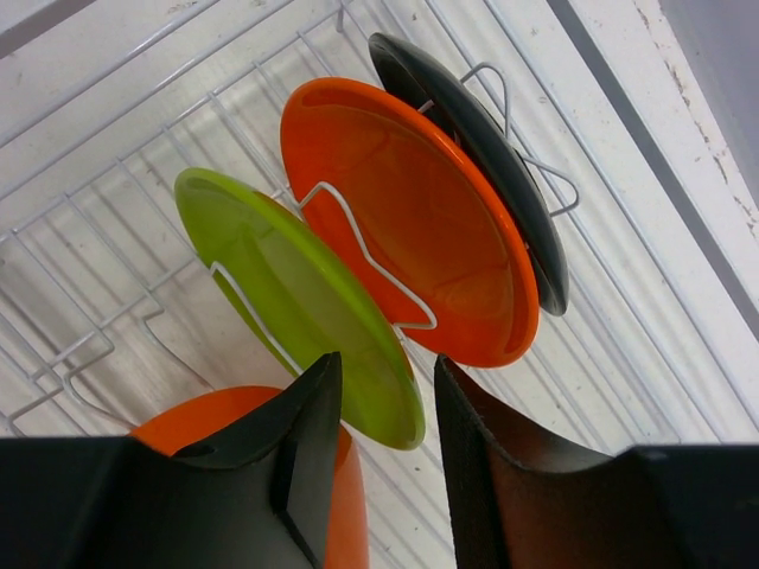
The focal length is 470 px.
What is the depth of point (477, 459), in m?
0.074
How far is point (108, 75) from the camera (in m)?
0.251
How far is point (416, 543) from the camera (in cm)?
30.5
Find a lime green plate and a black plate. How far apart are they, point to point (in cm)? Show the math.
Lime green plate: pixel (310, 301), depth ≈ 19.8 cm
Black plate: pixel (412, 76), depth ≈ 16.0 cm
Difference across the image ≈ 8.9 cm
Depth difference = 19.8 − 16.0 = 3.8 cm
Straight-line distance = √(difference across the image² + depth difference²) = √(8.9² + 3.8²) = 9.7 cm
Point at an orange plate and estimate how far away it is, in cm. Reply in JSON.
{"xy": [435, 225], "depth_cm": 19.5}
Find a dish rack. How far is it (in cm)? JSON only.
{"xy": [120, 328], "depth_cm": 26.0}
